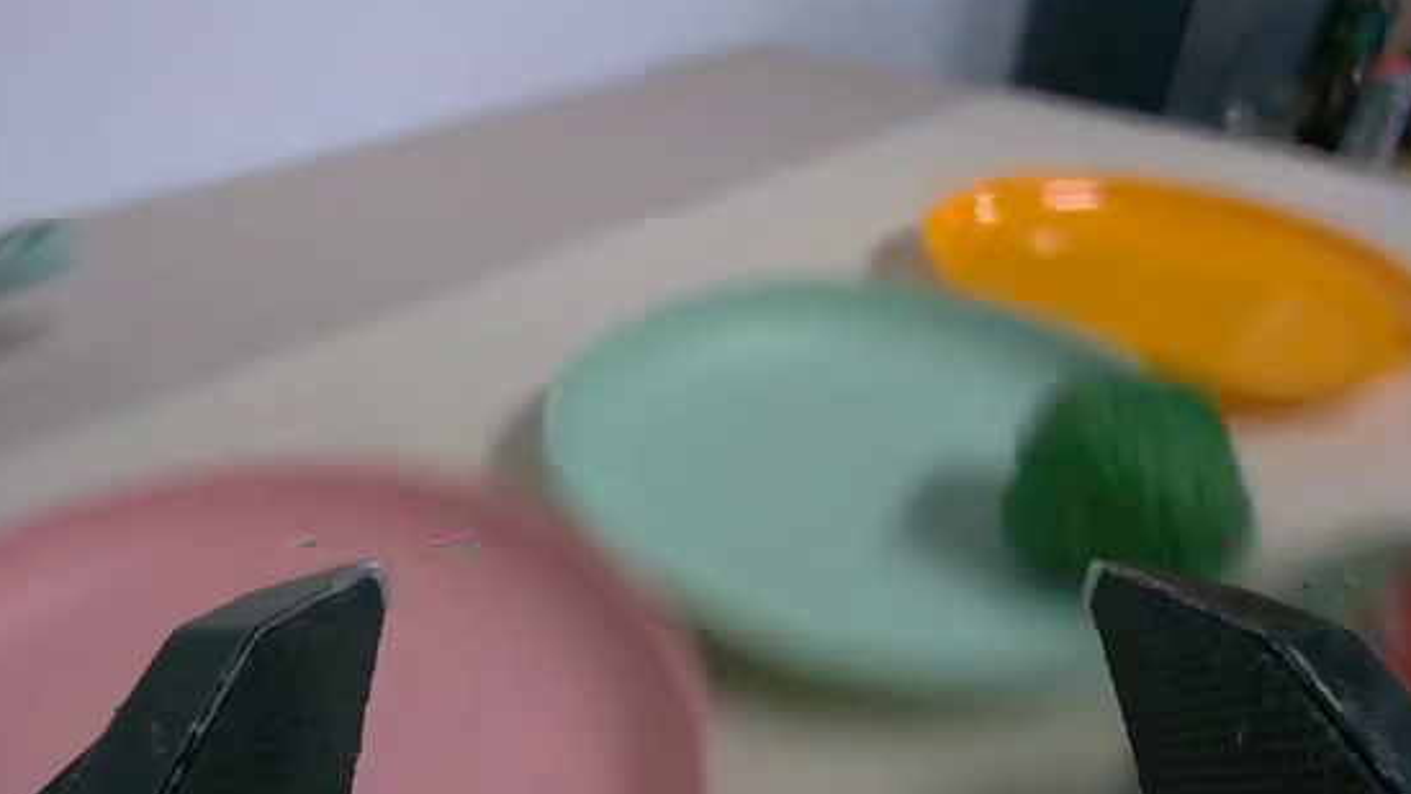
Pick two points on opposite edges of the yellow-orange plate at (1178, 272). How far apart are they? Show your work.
Real span: about 19.1 cm
Opposite edges: (980, 183), (1395, 371)
Span in the image = sqrt((1395 - 980)^2 + (371 - 183)^2) = 456 px
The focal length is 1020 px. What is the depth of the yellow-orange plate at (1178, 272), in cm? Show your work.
Depth = focal length * real span / span in the image = 1020 * 19.1 / 456 = 42.7 cm
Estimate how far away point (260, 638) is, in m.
0.075
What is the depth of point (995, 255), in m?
0.444
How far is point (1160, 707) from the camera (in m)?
0.088
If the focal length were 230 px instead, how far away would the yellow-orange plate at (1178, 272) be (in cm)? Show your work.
Depth = focal length * real span / span in the image = 230 * 19.1 / 456 = 9.6 cm
